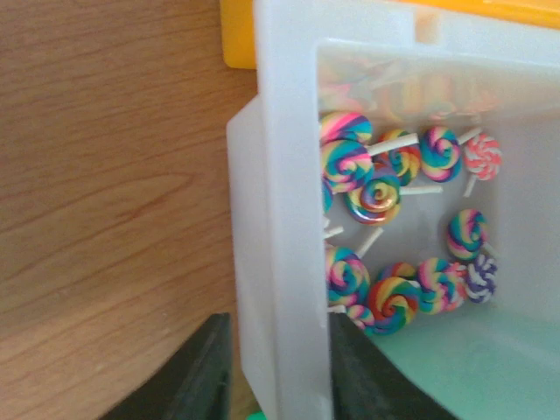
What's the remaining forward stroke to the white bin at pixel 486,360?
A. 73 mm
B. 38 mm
B
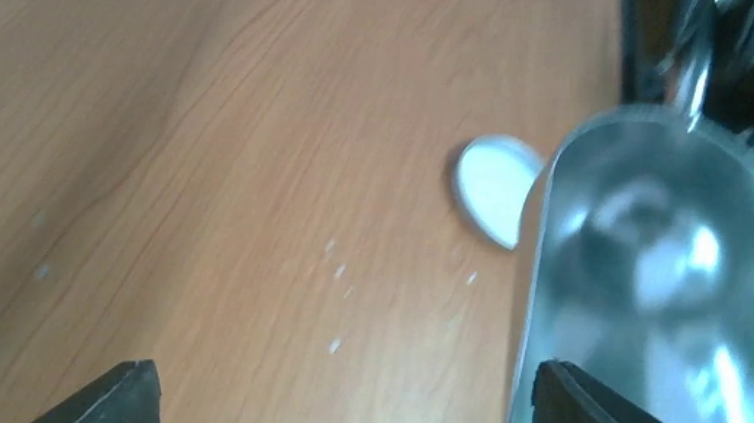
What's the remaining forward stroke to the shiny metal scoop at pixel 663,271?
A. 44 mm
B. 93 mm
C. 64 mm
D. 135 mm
A
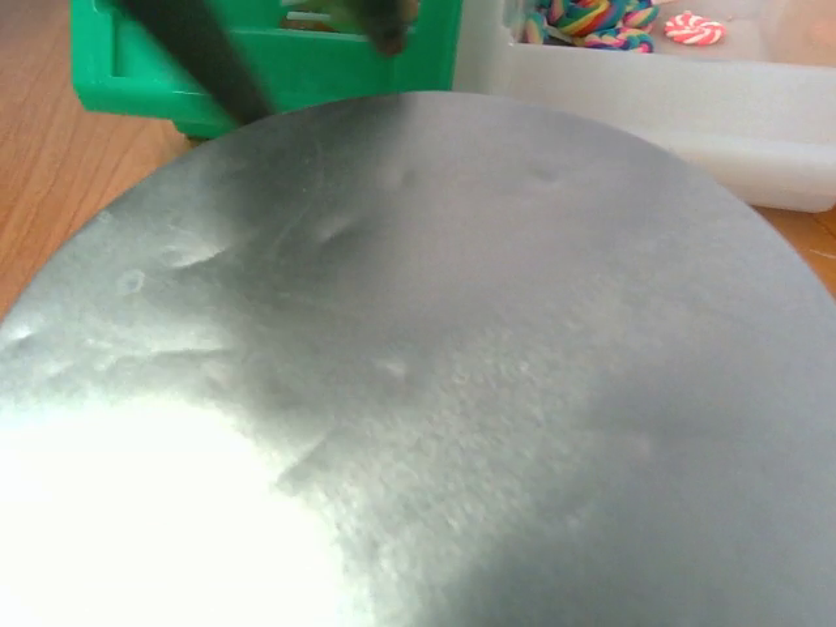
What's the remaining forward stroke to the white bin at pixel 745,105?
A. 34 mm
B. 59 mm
B
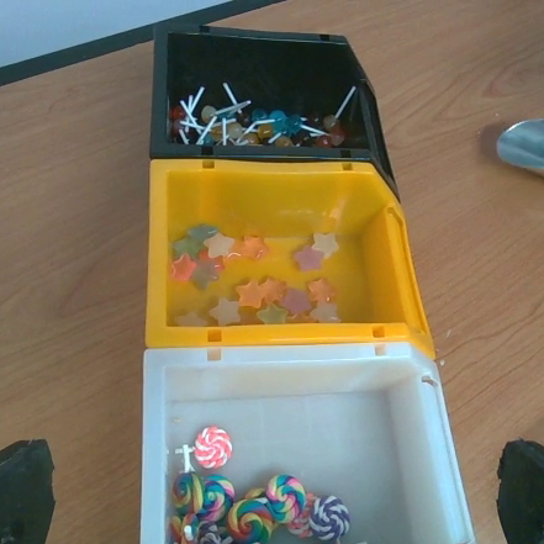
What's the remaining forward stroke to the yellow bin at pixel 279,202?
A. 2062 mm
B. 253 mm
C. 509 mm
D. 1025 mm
B
